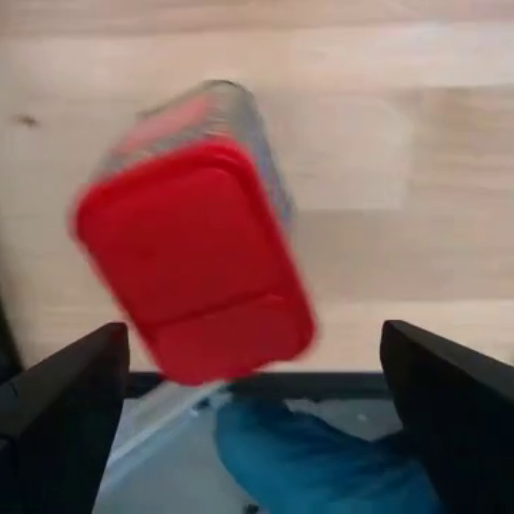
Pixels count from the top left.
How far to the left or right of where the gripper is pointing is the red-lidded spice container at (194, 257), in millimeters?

Roughly 13 mm to the left.

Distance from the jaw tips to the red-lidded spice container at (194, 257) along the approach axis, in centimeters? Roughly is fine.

About 1 cm, forward only.

